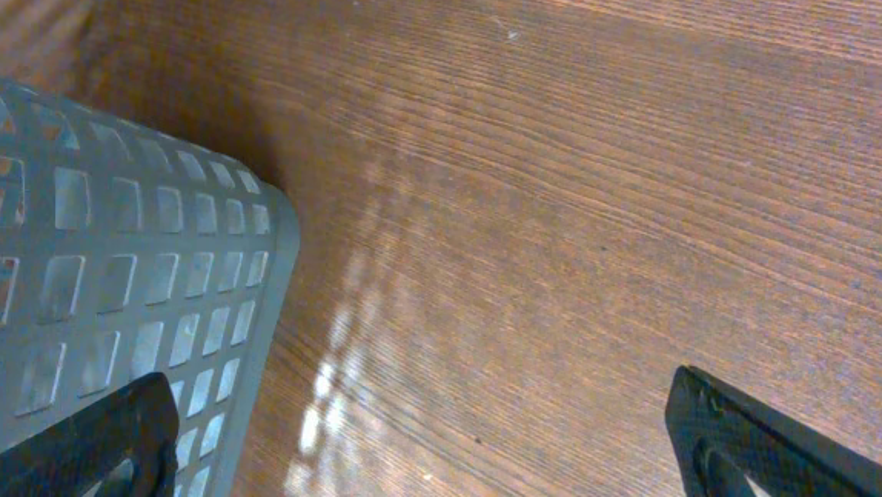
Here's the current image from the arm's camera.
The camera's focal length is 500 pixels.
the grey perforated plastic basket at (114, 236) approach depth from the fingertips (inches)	4.1
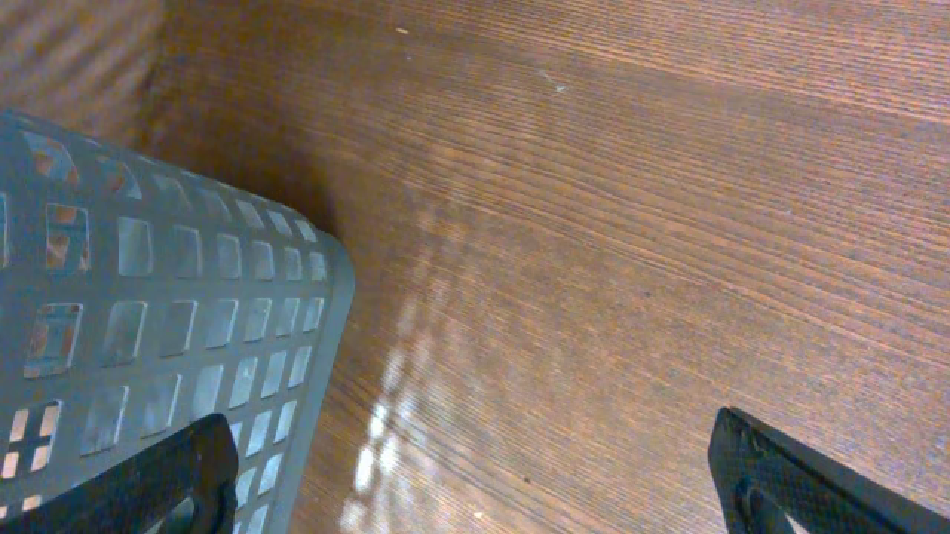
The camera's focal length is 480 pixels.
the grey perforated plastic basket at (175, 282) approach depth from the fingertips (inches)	4.1
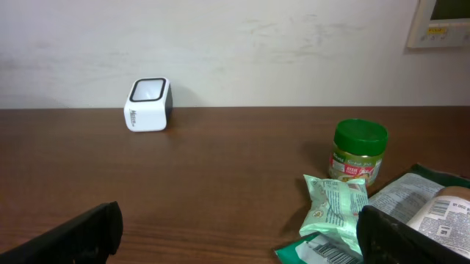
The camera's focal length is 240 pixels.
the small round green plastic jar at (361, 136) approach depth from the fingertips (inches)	8.4
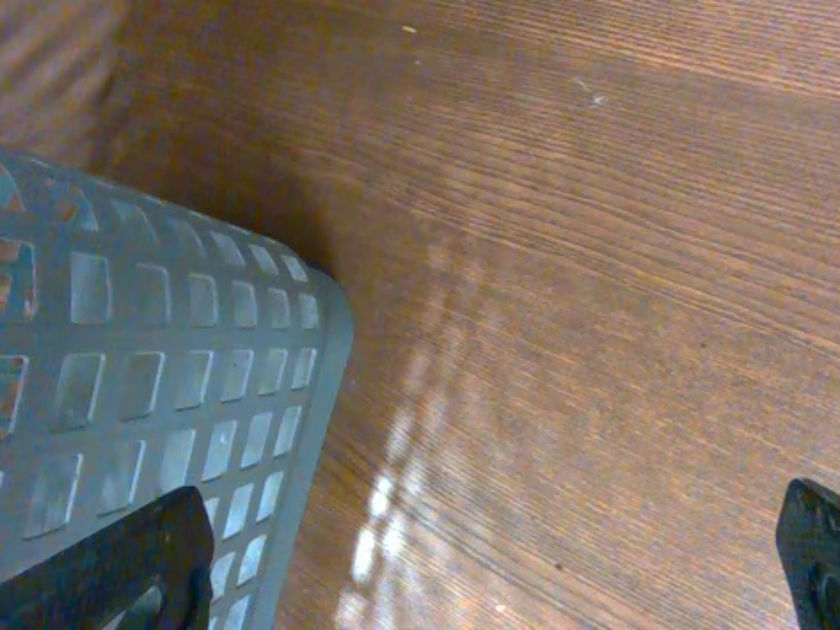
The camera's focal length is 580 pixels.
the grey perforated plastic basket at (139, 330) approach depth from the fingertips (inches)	4.1
